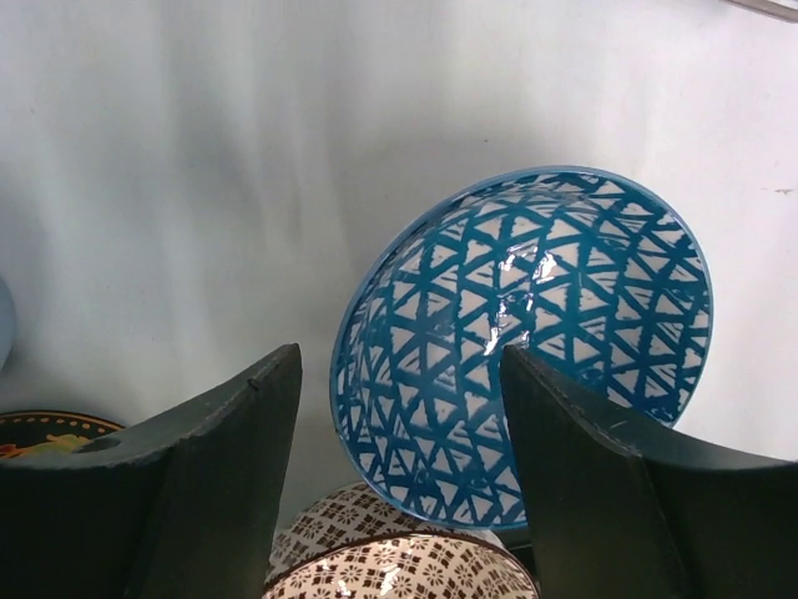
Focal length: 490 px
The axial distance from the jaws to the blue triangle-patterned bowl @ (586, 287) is 0.034 metres.
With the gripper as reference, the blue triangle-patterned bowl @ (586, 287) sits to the right.
